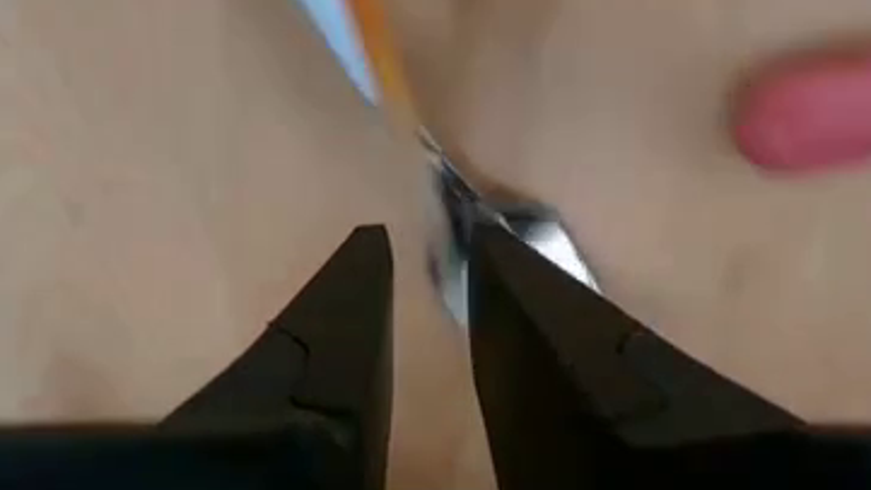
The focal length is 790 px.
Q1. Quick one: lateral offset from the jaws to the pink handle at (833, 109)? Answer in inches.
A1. 2.4 inches to the right, more or less.

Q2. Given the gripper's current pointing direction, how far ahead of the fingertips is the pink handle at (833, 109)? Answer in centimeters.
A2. About 1.6 centimeters.

